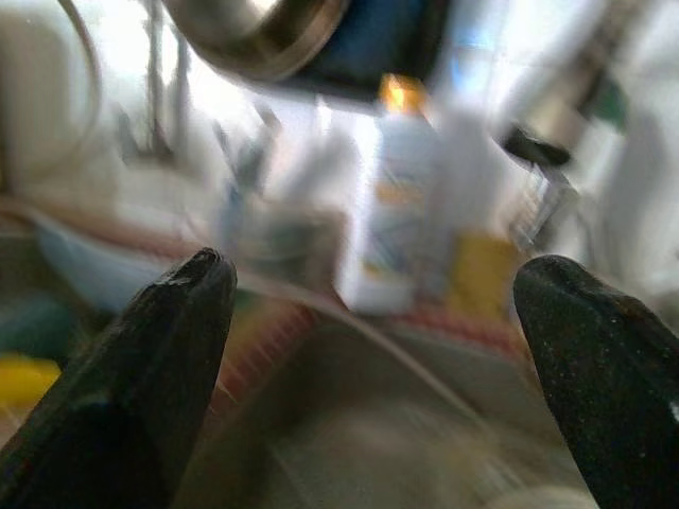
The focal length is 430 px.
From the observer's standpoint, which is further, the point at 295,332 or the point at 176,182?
the point at 176,182

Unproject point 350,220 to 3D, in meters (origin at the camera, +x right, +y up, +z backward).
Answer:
(0.012, 0.029, -0.436)

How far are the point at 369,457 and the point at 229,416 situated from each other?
0.147 m

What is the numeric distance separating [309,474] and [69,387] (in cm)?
33.6

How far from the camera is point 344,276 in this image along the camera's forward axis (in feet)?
1.441

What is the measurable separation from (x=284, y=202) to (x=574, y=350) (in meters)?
0.481

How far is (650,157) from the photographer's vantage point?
0.409 metres

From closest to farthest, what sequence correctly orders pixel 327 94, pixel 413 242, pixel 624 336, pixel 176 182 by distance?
pixel 624 336 → pixel 413 242 → pixel 327 94 → pixel 176 182

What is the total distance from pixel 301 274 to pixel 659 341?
37.6 cm

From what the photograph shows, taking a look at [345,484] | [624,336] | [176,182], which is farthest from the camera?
[176,182]

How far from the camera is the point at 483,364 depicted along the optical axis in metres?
0.419

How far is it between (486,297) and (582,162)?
0.525ft

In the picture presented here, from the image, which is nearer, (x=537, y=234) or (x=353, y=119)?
(x=537, y=234)

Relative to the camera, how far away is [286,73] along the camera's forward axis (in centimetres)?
45.4

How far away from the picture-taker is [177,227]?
1.979ft

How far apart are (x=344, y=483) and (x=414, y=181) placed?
268 mm

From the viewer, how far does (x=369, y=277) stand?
42.7cm

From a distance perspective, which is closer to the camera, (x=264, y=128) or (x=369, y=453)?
(x=369, y=453)

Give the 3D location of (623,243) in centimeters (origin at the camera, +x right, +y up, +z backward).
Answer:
(28.8, 0.5, -43.3)

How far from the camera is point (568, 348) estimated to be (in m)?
0.080

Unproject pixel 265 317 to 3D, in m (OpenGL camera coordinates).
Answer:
(-0.062, -0.059, -0.367)

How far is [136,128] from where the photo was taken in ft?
1.925

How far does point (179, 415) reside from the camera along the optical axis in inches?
2.77
